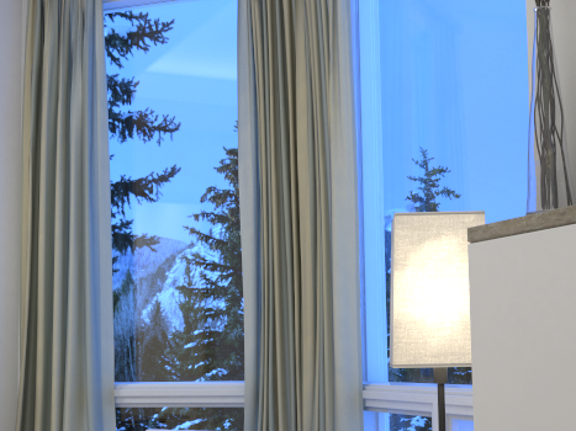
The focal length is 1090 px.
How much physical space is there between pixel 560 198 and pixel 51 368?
2.77 metres

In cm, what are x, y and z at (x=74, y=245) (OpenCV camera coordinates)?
(-79, 11, 406)

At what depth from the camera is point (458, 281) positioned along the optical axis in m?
2.22

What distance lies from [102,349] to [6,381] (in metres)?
0.43

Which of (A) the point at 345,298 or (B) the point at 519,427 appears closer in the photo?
(B) the point at 519,427

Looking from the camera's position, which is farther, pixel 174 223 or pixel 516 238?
pixel 174 223

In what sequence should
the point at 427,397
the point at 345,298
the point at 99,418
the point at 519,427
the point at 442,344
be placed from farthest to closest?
the point at 99,418 → the point at 345,298 → the point at 427,397 → the point at 442,344 → the point at 519,427

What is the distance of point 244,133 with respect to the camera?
389 cm

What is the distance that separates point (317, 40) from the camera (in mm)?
3695

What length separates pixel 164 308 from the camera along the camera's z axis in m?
4.07

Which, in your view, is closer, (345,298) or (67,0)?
(345,298)

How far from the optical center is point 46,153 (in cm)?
415

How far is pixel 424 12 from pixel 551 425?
1.86 meters

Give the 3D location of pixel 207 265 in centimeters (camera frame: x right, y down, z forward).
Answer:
(-29, 18, 402)

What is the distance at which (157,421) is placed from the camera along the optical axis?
3.96 meters

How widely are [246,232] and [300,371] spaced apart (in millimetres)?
523

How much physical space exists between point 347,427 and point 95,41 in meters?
1.78

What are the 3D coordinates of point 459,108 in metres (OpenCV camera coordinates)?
(0.48, -0.30, 3.06)

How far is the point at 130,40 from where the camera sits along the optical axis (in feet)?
14.0

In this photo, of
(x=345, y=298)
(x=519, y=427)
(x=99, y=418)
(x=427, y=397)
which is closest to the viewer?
(x=519, y=427)

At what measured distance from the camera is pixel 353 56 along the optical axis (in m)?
3.72

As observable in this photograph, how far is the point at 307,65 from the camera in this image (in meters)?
3.76

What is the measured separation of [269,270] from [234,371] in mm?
415
